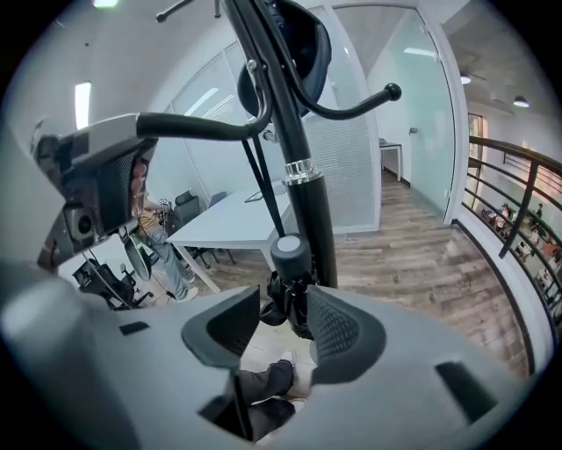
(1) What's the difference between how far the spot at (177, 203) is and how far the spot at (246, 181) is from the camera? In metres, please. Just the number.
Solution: 0.27
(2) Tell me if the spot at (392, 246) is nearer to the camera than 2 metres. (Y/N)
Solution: Y
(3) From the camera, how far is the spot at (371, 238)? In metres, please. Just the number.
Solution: 1.27
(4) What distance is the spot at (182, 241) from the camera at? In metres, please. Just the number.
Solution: 0.79
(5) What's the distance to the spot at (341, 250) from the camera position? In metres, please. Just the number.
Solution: 1.28
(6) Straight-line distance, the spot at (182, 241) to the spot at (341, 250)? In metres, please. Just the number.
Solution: 1.41
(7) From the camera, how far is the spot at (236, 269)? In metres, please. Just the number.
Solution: 1.49
